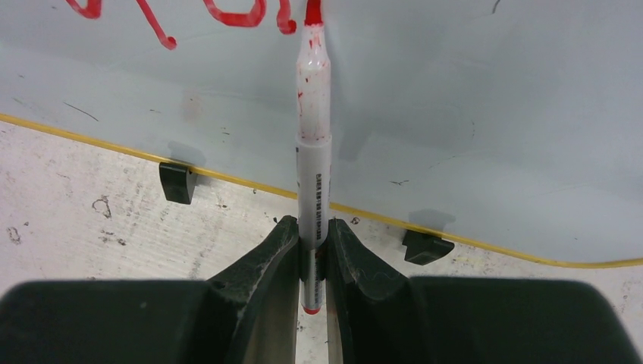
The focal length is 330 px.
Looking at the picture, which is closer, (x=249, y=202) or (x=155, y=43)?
(x=155, y=43)

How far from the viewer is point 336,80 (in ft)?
0.29

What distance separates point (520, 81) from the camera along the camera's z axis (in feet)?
0.26

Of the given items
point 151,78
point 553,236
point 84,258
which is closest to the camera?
point 151,78

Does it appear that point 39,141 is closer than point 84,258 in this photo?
Yes

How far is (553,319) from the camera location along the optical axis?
0.03 metres

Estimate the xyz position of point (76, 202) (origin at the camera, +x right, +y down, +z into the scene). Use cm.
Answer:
(-14.6, 1.3, 19.6)

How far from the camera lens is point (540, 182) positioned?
0.11 m

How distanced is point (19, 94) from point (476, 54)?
0.530ft

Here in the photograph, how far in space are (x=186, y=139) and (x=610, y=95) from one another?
138mm

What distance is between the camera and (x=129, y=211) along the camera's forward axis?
0.20 m

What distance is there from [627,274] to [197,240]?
29.3 cm

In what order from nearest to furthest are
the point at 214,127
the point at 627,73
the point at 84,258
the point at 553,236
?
the point at 627,73 → the point at 214,127 → the point at 553,236 → the point at 84,258

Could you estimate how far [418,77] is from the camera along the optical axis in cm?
8.3

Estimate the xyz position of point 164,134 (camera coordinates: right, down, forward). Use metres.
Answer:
(-0.064, -0.019, 0.136)

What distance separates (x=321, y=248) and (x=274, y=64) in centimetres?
6.3

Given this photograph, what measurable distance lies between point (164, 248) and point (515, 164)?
0.20m

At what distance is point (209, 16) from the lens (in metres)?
0.08

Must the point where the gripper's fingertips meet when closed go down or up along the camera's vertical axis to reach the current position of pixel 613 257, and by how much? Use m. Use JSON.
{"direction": "down", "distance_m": 0.020}

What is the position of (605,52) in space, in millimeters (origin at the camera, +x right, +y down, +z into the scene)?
(59, -27, 67)

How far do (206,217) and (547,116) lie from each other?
17.8cm

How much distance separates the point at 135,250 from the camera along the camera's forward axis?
0.677 ft

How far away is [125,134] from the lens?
5.61 inches

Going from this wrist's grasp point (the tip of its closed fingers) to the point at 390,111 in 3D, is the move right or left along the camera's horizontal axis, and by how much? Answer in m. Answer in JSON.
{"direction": "right", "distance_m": 0.024}

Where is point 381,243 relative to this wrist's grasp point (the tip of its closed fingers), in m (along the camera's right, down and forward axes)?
(0.043, 0.022, 0.063)

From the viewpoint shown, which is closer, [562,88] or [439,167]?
[562,88]

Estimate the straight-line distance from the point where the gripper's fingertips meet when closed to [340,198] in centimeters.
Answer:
2.2
